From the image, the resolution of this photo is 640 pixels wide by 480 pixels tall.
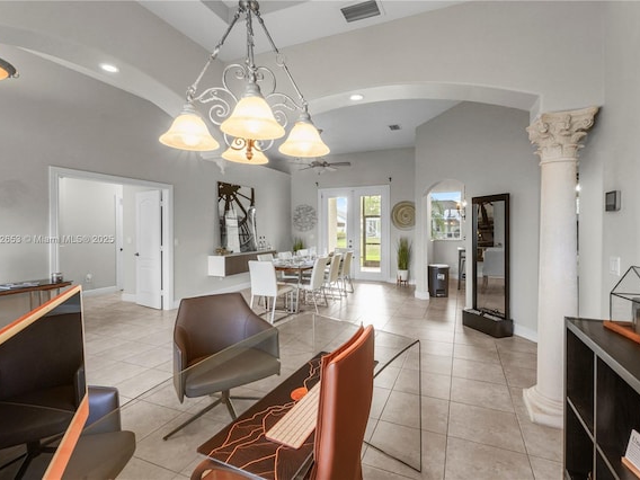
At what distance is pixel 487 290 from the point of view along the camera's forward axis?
417cm

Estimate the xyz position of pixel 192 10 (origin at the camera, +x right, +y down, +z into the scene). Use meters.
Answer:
(-1.12, -2.02, 2.73)

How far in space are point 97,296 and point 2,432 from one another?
7063 mm

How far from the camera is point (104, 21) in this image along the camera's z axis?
2422mm

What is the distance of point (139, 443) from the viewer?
1237mm

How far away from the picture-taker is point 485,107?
426 centimetres

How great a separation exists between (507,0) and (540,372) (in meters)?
2.92

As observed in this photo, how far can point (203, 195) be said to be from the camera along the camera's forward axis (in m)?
6.04

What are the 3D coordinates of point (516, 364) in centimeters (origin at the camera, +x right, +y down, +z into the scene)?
(201, 127, 303)

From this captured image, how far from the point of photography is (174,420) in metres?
1.50

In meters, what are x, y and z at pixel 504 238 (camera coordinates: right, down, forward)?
(2.42, -0.02, 3.90)

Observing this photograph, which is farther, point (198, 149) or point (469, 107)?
point (469, 107)

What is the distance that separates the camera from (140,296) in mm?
5669

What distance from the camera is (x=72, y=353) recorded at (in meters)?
1.02

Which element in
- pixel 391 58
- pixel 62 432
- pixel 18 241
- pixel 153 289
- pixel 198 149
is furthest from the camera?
pixel 153 289

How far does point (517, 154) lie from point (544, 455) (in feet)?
10.8

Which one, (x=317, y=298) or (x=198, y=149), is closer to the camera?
(x=198, y=149)

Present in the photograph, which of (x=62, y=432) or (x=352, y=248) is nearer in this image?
(x=62, y=432)

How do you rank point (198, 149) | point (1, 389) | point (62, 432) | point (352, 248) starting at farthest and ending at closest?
point (352, 248), point (198, 149), point (62, 432), point (1, 389)

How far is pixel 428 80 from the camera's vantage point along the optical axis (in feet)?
8.50

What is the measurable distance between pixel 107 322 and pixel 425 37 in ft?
17.9

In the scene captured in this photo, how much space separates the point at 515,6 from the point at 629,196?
1.68 meters

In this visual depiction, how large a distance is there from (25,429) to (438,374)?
2926 mm
